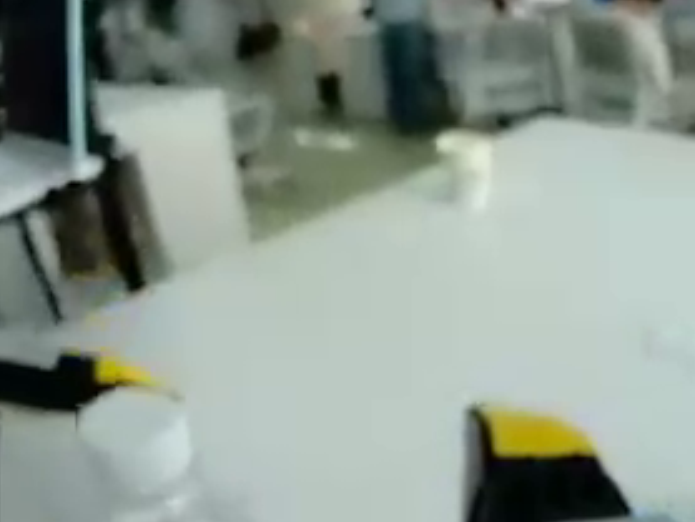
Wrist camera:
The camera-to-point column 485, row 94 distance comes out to 9 feet.
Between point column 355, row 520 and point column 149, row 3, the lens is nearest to point column 355, row 520.
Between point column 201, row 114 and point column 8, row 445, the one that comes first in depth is point column 8, row 445.
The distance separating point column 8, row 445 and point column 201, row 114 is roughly 6 feet.
